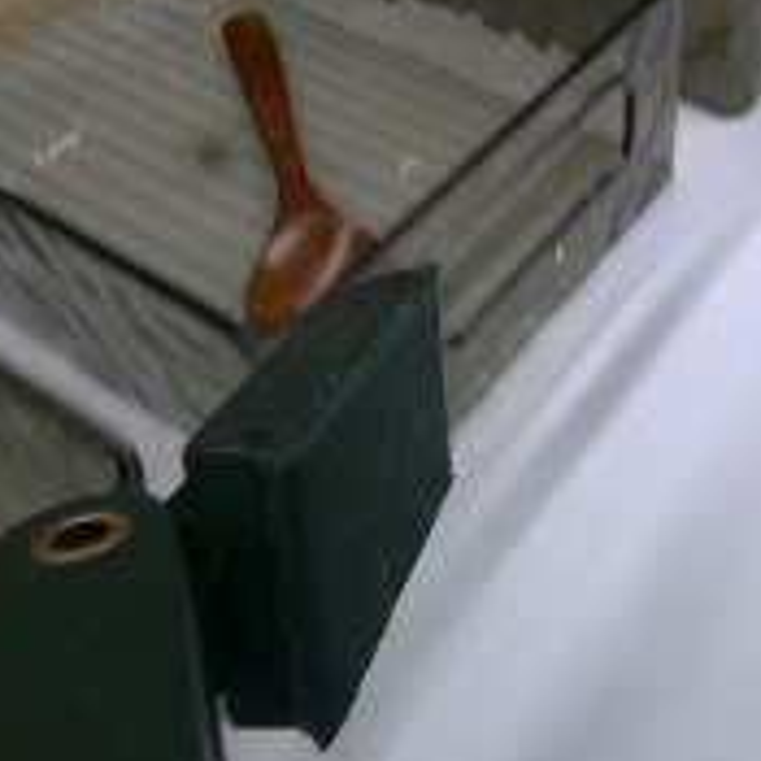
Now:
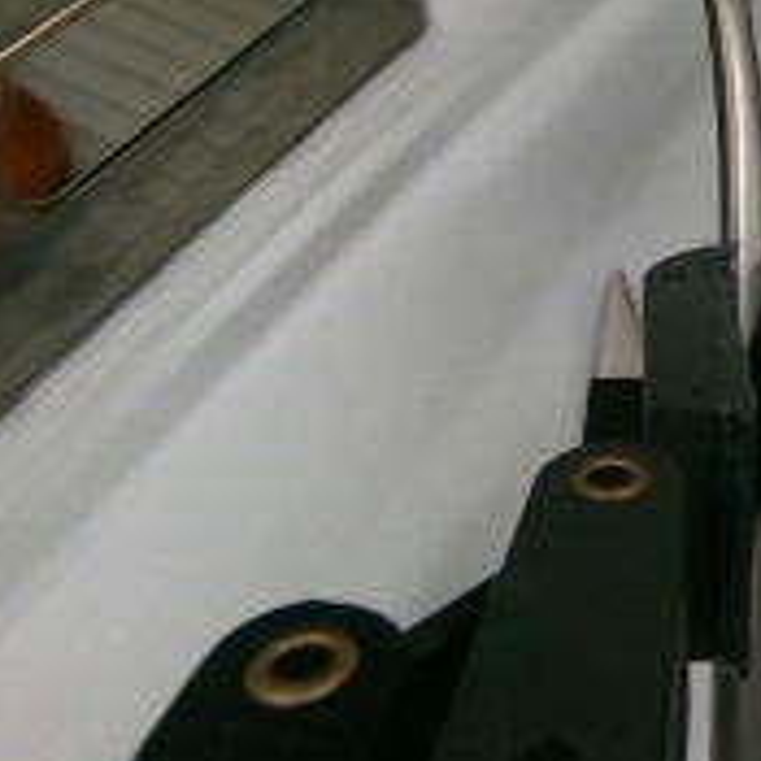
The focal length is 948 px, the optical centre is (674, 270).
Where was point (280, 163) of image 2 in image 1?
[567, 298]
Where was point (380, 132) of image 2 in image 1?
[646, 273]
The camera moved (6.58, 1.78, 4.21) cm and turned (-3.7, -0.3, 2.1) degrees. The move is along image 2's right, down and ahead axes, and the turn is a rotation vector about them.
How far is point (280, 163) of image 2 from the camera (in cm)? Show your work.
Match in image 1: (567, 298)
Lens distortion: small
With the camera's turn undone = (567, 298) rotated by (3.7, 0.3, -2.1) degrees = (572, 241)
Parallax in x = 572 − 280 = 292 px
Pixels from centre = 572 − 674 = -102 px
Depth = (focal length × move right − pixels from centre × move ahead) ÷ parallax = (948 × 6.58 − (-102) × 4.21) ÷ 292 = (6237.84 − (-429.42)) ÷ 292 = 6667.26 ÷ 292 = 22.8 cm
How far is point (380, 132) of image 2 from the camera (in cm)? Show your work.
Match in image 1: (646, 273)
Lens distortion: small
With the camera's turn undone = (646, 273) rotated by (3.7, 0.3, -2.1) degrees = (650, 213)
Parallax in x = 650 − 380 = 270 px
Pixels from centre = 650 − 674 = -24 px
Depth = (focal length × move right − pixels from centre × move ahead) ÷ parallax = (948 × 6.58 − (-24) × 4.21) ÷ 270 = (6237.84 − (-101.04)) ÷ 270 = 6338.88 ÷ 270 = 23.5 cm
